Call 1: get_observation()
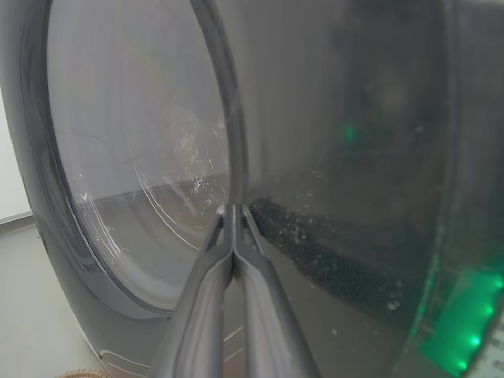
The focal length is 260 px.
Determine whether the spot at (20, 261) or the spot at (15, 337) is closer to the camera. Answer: spot at (15, 337)
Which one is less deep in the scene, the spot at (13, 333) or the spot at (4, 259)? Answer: spot at (13, 333)
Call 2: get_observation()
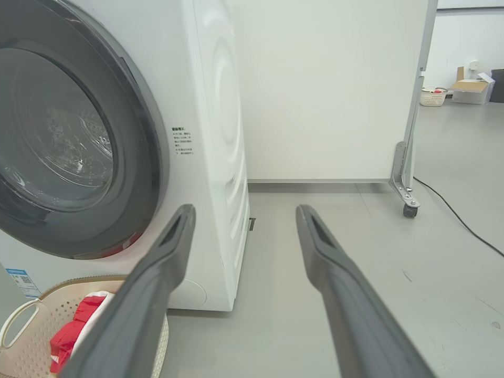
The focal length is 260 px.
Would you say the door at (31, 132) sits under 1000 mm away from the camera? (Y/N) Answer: Y
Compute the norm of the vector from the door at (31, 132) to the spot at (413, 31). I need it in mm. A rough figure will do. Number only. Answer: 902
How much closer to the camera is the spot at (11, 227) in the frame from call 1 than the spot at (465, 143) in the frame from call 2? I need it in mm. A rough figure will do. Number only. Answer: 727
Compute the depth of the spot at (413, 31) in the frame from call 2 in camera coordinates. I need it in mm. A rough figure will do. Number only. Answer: 680
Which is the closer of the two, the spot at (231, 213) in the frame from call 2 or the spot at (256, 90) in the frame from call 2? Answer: spot at (231, 213) in the frame from call 2
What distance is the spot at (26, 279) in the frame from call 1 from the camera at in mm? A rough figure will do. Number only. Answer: 632
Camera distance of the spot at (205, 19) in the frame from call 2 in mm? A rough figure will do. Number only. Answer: 380
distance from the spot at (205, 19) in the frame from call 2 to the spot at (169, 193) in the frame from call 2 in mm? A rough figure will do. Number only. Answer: 280
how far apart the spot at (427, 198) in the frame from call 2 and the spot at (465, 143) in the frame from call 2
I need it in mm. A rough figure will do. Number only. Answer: 806
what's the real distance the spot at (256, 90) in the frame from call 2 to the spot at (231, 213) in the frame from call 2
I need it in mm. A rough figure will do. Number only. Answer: 484
